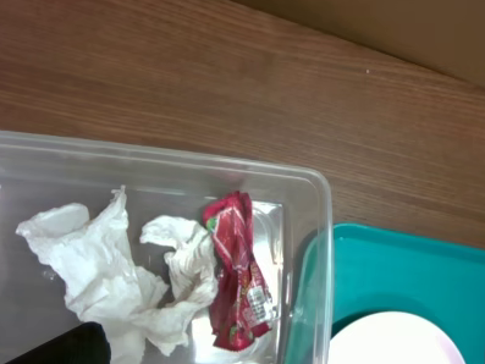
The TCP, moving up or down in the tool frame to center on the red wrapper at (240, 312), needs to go 16.1 centimeters down.
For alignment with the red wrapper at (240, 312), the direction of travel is left.
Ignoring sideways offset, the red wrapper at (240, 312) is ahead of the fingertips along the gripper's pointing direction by 19.6 centimeters.
